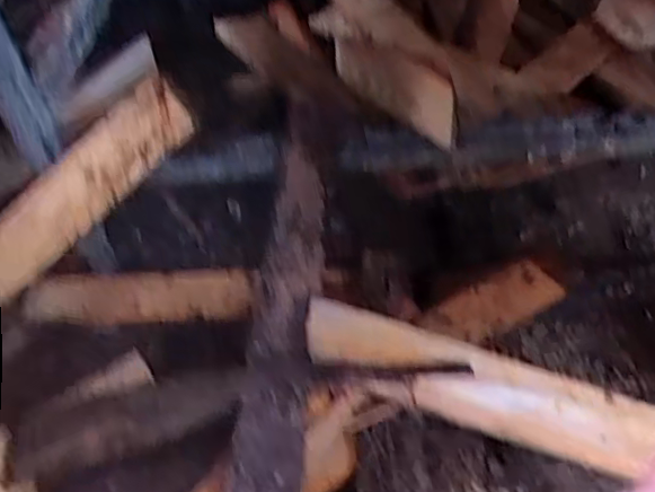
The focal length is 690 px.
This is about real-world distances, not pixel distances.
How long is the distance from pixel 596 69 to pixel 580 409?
0.571 m

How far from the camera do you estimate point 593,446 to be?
24.43 inches

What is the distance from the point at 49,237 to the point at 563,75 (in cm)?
73.0

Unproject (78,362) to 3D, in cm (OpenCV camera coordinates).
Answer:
(-29.7, 13.9, 81.8)

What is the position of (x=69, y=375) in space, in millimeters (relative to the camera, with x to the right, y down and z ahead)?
(-306, 153, 815)

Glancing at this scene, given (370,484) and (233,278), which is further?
(233,278)

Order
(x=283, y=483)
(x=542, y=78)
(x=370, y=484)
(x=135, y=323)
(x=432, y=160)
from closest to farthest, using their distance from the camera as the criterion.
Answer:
(x=283, y=483), (x=370, y=484), (x=432, y=160), (x=135, y=323), (x=542, y=78)

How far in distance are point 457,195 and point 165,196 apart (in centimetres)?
40.3

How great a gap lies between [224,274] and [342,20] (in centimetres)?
53.7

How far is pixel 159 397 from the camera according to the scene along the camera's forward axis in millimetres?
640

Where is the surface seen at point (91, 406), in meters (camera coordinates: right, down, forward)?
(-0.236, 0.161, 0.689)

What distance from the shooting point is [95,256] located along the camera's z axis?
0.859 metres

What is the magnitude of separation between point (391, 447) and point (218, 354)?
0.862ft

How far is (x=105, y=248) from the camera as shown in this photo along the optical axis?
858 mm

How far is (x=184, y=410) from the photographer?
2.047 ft

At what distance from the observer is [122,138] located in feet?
2.317

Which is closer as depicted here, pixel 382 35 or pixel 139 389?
pixel 139 389

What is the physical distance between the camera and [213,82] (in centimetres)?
141.5

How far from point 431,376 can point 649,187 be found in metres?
0.473

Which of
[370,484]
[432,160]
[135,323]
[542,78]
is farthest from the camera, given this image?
[542,78]

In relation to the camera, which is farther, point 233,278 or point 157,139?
point 233,278

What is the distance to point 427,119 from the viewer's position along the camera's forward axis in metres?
0.677

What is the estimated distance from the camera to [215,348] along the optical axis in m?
0.837
